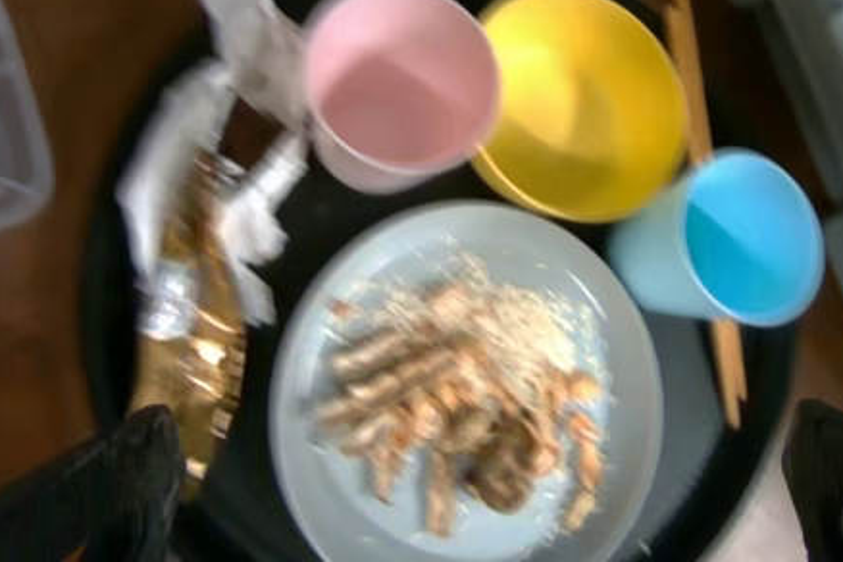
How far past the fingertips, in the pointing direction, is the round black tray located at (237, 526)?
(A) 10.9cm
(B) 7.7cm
(A)
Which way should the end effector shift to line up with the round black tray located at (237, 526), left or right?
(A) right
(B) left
(B)
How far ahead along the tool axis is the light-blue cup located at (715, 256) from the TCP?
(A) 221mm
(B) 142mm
(A)
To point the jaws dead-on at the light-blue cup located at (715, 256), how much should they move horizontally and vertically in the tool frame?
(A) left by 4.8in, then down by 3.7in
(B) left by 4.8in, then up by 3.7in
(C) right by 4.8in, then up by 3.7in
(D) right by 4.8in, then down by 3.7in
(D)
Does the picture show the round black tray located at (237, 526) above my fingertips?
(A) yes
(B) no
(B)
